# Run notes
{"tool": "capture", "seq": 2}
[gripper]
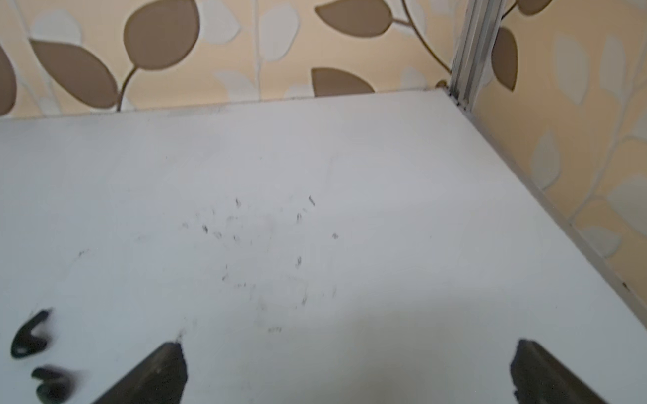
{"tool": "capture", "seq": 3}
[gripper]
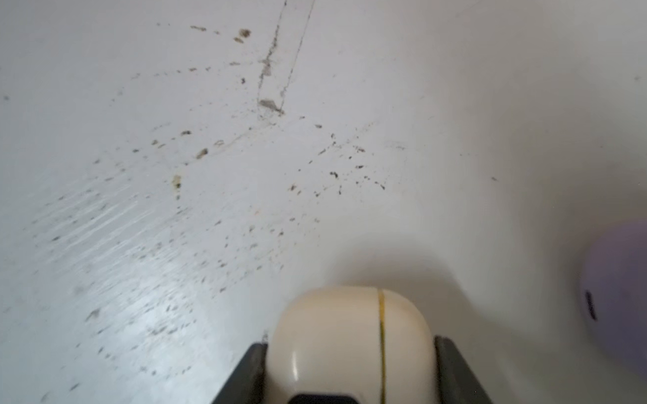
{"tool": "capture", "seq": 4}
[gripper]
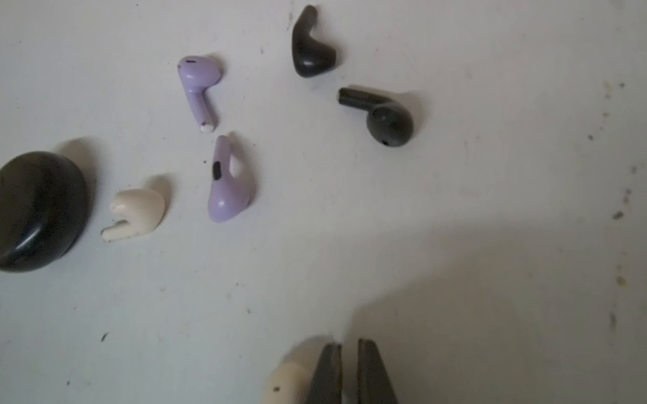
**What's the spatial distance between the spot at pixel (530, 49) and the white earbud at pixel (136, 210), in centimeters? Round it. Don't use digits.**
Fifteen centimetres

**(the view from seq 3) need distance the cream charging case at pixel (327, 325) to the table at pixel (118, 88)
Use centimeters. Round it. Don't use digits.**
Twelve centimetres

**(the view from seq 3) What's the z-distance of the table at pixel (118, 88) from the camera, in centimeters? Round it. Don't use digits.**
Fourteen centimetres

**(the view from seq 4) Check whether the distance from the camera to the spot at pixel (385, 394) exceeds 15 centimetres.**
No

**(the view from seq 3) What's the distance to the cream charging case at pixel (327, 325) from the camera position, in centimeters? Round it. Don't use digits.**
Eight centimetres

